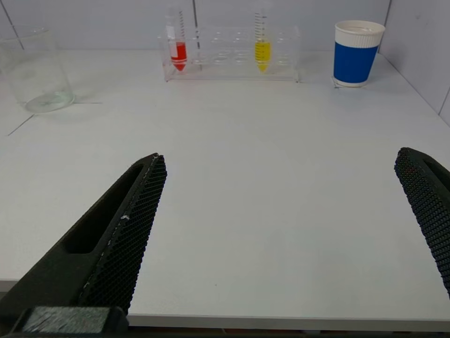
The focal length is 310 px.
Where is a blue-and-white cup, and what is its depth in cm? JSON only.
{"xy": [358, 36], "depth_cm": 46.1}
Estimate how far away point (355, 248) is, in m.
0.260
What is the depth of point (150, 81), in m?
0.542
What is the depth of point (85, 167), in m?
0.347
